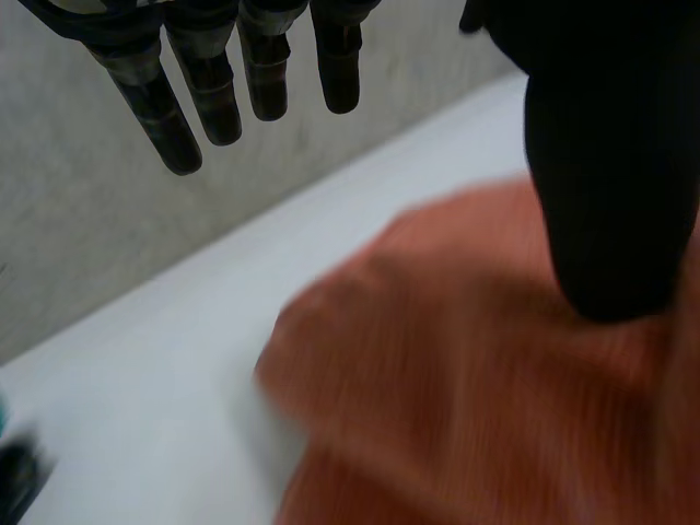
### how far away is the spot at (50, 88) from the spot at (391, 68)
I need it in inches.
Approx. 19.2 inches.

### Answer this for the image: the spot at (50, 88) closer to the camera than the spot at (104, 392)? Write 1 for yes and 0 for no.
0

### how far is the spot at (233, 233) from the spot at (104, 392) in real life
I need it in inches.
Approx. 12.9 inches.

